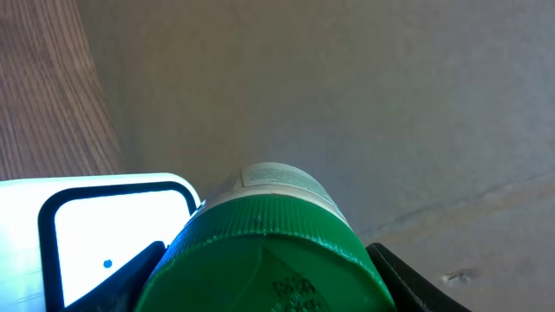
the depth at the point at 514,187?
around 0.170 m
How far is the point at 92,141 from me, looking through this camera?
around 0.245 m
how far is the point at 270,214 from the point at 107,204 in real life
around 0.123 m
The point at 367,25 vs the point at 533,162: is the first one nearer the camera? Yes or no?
no
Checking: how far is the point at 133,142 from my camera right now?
around 0.287 m
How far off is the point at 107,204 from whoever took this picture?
around 0.151 m
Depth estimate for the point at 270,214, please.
around 0.068 m
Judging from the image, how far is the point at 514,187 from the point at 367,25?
around 0.146 m
